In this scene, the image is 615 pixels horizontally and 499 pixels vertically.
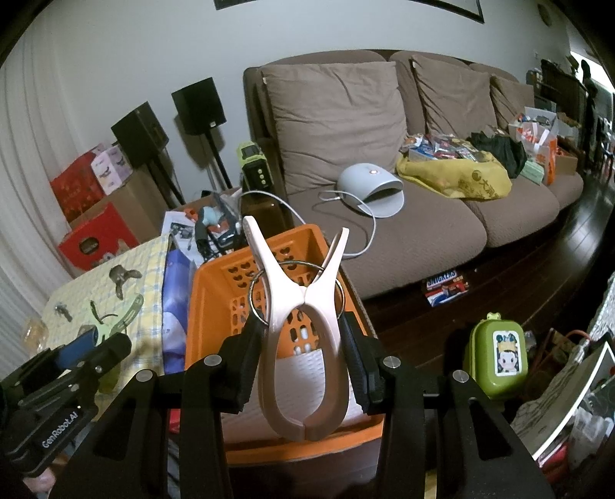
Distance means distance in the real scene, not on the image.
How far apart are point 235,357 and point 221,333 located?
31.8cm

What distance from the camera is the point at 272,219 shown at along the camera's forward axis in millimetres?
474

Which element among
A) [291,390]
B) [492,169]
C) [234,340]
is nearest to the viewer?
[234,340]

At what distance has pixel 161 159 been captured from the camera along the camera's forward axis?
89.9 cm

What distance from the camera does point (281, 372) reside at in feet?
0.811

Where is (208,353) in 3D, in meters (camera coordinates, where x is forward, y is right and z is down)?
(0.302, -0.135, 0.144)

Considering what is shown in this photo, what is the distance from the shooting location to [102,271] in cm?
42.0

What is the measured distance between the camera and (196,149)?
0.990 meters

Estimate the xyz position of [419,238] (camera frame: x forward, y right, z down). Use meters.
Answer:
(0.550, 0.300, -0.040)

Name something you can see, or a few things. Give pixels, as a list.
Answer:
- green lunchbox-looking case (496, 357)
- pink clothespin (304, 315)

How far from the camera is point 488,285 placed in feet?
2.559

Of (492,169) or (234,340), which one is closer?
(234,340)

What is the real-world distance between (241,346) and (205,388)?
0.084 ft

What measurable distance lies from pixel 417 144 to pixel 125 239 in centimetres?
111.6

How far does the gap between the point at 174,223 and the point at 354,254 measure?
622mm

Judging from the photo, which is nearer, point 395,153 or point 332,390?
point 332,390

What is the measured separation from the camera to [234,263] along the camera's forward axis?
15.97 inches

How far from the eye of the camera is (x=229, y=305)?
425mm
